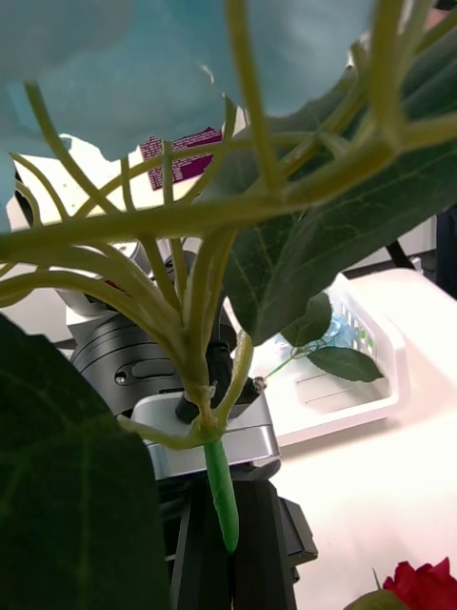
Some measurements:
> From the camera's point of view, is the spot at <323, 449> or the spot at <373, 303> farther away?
the spot at <373, 303>
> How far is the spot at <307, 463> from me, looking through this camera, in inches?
around 19.4 in
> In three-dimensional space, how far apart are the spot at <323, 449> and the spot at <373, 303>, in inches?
around 14.5 in
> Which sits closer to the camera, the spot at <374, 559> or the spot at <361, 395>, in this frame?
the spot at <374, 559>
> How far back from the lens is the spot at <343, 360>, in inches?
around 22.1 in
